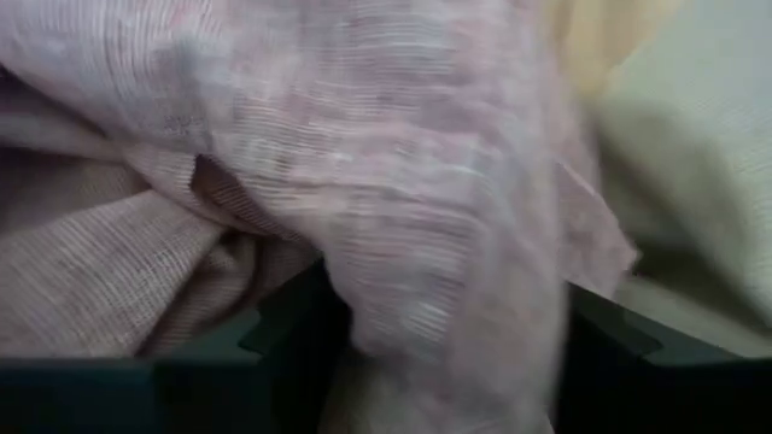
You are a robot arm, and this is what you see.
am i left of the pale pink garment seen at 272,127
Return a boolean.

false

